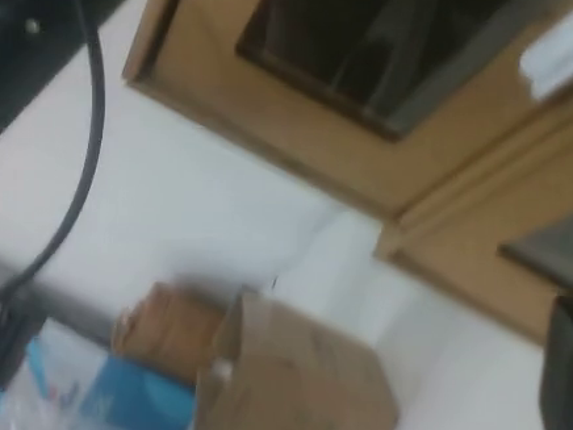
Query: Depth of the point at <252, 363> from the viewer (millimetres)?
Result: The camera is 593 millimeters from the point at <252, 363>.
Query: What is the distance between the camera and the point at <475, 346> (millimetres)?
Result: Its depth is about 588 millimeters.
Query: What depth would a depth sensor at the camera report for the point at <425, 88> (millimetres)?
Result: The point at <425, 88> sits about 285 millimeters away.
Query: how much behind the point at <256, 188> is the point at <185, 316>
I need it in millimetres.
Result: Depth difference is 254 millimeters.
